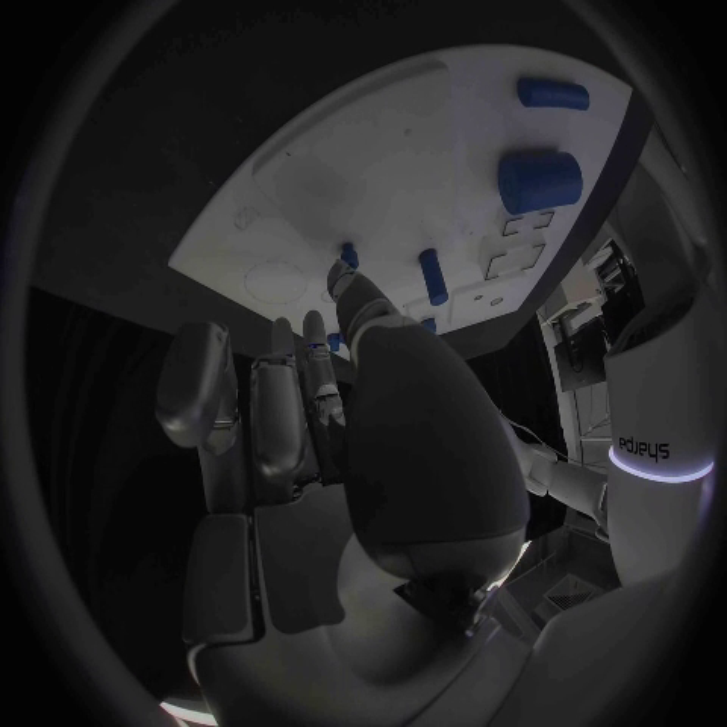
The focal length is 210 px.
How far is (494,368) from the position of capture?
1.188 m

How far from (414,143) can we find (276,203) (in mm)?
82

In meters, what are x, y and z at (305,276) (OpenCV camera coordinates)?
(-0.050, -0.065, 0.181)

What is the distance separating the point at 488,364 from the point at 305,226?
1.418 m

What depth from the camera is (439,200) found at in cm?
11.6

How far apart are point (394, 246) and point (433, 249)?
0.123 feet

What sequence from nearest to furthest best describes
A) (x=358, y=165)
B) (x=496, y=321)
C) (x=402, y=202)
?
1. (x=358, y=165)
2. (x=402, y=202)
3. (x=496, y=321)

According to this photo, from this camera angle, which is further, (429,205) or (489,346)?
(489,346)

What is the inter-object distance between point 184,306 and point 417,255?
243mm

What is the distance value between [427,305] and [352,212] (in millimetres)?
178

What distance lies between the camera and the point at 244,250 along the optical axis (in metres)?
0.137

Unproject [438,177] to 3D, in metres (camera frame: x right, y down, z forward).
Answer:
(0.049, -0.092, 0.101)

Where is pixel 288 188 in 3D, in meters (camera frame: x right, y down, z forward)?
(-0.039, -0.078, 0.094)

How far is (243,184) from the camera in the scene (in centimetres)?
9.3

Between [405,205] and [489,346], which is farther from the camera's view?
[489,346]

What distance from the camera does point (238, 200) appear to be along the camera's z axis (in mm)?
101

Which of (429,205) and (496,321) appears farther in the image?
(496,321)

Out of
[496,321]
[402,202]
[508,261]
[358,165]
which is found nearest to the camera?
[358,165]

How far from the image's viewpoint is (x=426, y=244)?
0.503ft

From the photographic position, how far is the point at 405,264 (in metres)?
0.174

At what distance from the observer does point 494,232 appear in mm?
157

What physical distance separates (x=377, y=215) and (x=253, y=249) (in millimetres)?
97

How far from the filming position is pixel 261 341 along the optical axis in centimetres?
28.5
